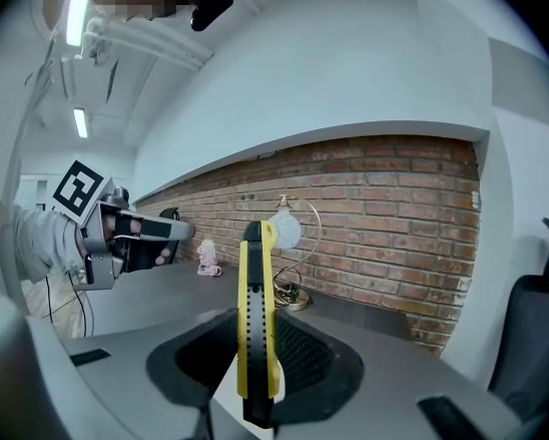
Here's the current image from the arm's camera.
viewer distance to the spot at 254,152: 76.6 centimetres
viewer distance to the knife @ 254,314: 9.6 centimetres
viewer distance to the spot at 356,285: 55.0 centimetres
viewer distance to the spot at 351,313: 45.5 centimetres
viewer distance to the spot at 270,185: 80.4 centimetres
